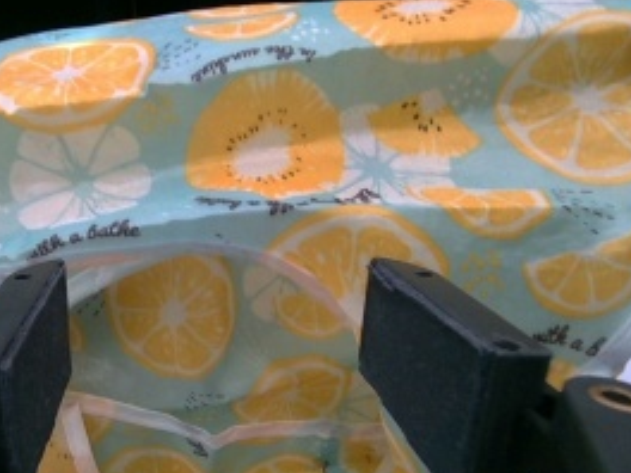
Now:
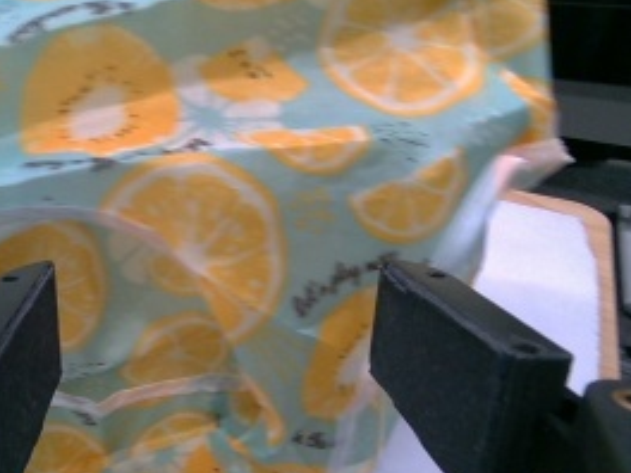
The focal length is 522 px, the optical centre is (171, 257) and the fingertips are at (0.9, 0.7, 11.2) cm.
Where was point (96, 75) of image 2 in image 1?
[267, 116]
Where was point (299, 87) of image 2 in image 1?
[472, 143]
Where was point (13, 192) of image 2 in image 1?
[188, 226]
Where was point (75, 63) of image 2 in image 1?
[249, 104]
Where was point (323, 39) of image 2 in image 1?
[502, 96]
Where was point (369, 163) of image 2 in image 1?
[548, 231]
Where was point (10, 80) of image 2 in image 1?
[186, 115]
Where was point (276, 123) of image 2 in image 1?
[445, 179]
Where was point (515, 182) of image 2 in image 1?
out of view
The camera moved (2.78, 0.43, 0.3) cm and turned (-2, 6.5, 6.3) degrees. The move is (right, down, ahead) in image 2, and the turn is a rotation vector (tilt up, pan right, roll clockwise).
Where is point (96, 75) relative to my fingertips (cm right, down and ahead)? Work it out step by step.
Match in image 1: (267, 116)
Lens distortion: small
With the camera's turn undone = (267, 116) rotated by (2, -6.5, -6.3) degrees = (191, 92)
Parallax in x = 191 - 96 = 95 px
Pixels from centre = 191 - 171 = 20 px
Depth = (focal length * move right - pixels from centre * move ahead) / parallax = (522 * 2.78 - 20 * 0.3) / 95 = (1451.16 - 6) / 95 = 1445.16 / 95 = 15.2 cm
Right of the camera = (x - centre x) * depth / focal length = (96 - 171) * 15.2 / 522 = -2.2 cm
Down from the camera = (y - centre y) * depth / focal length = (75 - 257) * 15.2 / 522 = -5.3 cm
From the fingertips = (right, down, depth) - fingertips = (-2.2, -5.3, 15.2) - (0.9, 0.7, 11.2) = (-3.1, -6.0, 4.0) cm
Would closing now pinch that exact spot? no
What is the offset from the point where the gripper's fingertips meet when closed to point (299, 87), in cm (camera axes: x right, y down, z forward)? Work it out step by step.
Match in image 1: (472, 143)
Lens distortion: small
With the camera's turn undone = (472, 143) rotated by (2, -6.5, -6.3) degrees = (386, 103)
Parallax in x = 386 - 299 = 87 px
Pixels from centre = 386 - 171 = 215 px
Depth = (focal length * move right - pixels from centre * move ahead) / parallax = (522 * 2.78 - 215 * 0.3) / 87 = (1451.16 - 64.5) / 87 = 1386.66 / 87 = 15.9 cm
Right of the camera = (x - centre x) * depth / focal length = (299 - 171) * 15.9 / 522 = 3.9 cm
Down from the camera = (y - centre y) * depth / focal length = (87 - 257) * 15.9 / 522 = -5.2 cm
From the fingertips = (right, down, depth) - fingertips = (3.9, -5.2, 15.9) - (0.9, 0.7, 11.2) = (3.0, -5.9, 4.7) cm
Would closing now pinch that exact spot? no
